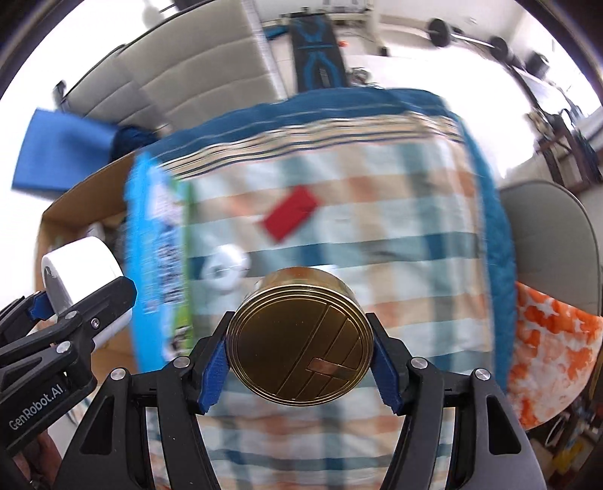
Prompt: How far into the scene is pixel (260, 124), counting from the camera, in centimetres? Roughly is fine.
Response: 26 cm, roughly.

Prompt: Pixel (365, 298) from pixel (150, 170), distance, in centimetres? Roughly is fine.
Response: Close to 27 cm.

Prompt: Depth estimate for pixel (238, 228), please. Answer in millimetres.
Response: 269 mm, roughly.

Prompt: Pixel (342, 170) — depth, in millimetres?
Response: It's 249 mm away.

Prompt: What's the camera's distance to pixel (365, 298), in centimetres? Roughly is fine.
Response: Somewhere near 24 cm.

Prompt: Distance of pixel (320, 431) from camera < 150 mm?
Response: no

